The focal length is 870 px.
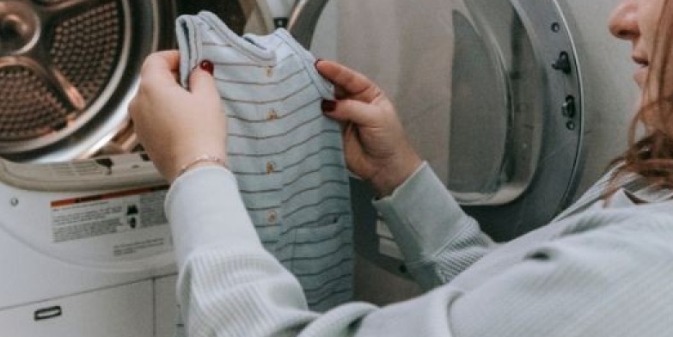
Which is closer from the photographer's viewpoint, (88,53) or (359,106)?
(359,106)

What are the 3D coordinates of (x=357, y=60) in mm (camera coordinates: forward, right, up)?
(1214, 29, 152)

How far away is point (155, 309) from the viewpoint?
1.16m

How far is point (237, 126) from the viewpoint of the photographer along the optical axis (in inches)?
38.7

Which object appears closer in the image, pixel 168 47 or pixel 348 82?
pixel 348 82

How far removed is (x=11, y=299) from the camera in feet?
3.44

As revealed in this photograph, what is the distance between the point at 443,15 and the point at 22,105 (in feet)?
1.99

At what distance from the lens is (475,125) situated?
1.13 meters

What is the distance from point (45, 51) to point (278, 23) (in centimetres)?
34

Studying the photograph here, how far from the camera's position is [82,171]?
1120mm

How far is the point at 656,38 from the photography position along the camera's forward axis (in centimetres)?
61

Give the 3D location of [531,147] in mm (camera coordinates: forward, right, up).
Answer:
(1071, 244, 26)

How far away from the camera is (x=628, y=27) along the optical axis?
0.76 metres

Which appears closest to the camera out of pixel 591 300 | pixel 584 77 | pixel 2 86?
pixel 591 300

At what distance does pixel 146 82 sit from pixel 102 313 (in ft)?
1.18

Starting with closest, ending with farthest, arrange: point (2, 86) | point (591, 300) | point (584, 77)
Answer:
point (591, 300) → point (584, 77) → point (2, 86)

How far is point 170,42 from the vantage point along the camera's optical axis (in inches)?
53.3

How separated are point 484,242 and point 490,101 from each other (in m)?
0.18

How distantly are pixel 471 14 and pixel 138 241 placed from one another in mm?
517

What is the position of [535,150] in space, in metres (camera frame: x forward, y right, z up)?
(1.07, 0.25, 0.02)

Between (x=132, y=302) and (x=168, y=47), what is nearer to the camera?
(x=132, y=302)

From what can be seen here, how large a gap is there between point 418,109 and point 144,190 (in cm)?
38

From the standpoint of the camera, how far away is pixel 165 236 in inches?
45.8
